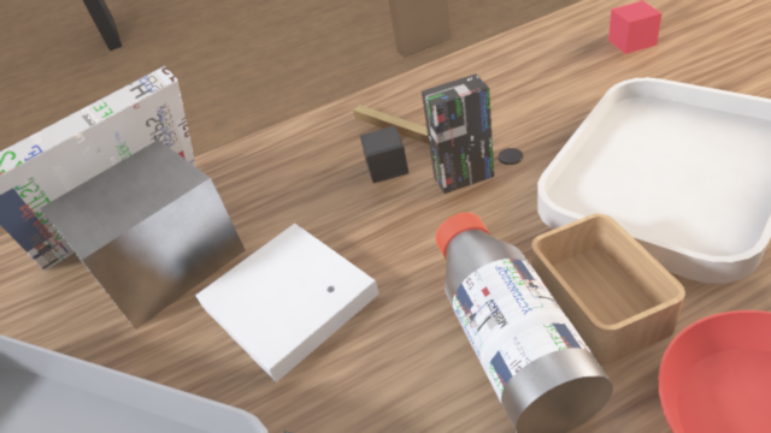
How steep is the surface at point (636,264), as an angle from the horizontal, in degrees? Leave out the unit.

90

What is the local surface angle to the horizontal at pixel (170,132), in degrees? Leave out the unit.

61

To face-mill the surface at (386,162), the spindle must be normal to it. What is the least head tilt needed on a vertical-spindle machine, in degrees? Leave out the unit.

90

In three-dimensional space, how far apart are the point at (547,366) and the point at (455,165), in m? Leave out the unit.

0.181

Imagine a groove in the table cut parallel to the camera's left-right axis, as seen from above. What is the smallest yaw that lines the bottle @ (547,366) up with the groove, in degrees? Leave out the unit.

73

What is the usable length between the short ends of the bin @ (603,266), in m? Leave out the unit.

0.066

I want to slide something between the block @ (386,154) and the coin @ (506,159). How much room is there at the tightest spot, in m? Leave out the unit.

0.067

